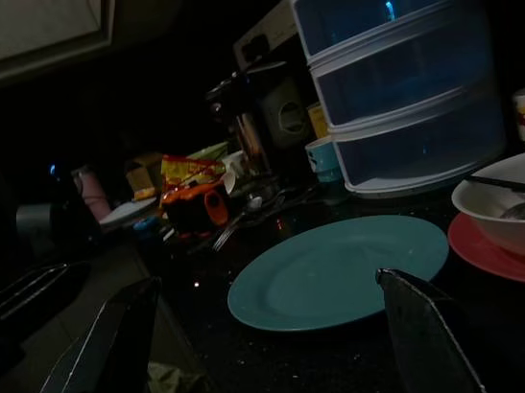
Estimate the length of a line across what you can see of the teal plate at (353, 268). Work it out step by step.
Physical span ≈ 20.7 cm
Endpoints: (228, 304), (447, 242)
Span in pixels = √((447 - 228)² + (304 - 242)²) = 228 px
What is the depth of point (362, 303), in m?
0.321
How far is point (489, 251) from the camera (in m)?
0.303
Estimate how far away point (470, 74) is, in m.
0.508
